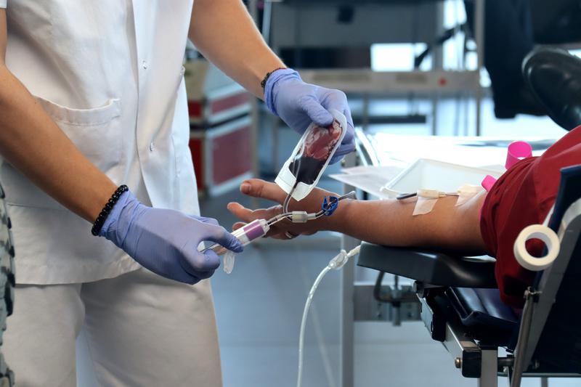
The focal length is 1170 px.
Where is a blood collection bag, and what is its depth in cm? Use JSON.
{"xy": [311, 157], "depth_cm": 155.6}
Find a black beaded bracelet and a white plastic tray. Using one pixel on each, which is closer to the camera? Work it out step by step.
Black beaded bracelet: at (107, 209), depth ≈ 143.4 cm
White plastic tray: at (436, 177), depth ≈ 186.6 cm
Compare the depths: 143.4 < 186.6
Closer to the camera: black beaded bracelet
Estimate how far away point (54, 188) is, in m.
1.412
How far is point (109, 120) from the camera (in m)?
1.503
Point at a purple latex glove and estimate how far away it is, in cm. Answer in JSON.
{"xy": [167, 239], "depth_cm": 142.5}
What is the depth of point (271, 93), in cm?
169.9
